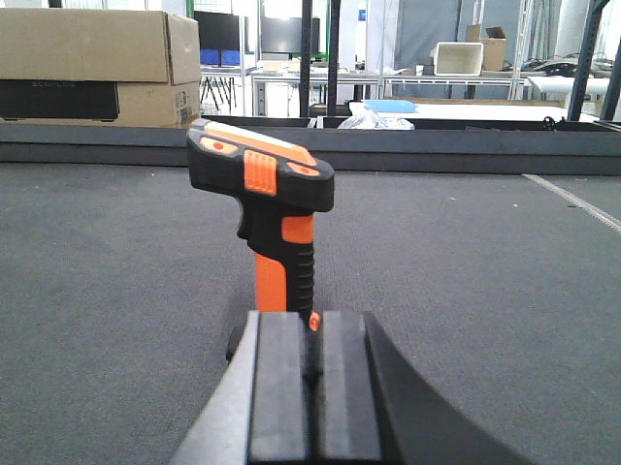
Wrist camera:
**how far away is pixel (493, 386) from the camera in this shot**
14.0 in

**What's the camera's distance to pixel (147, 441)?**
11.9 in

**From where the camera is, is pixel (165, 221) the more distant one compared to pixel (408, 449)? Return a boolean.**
true

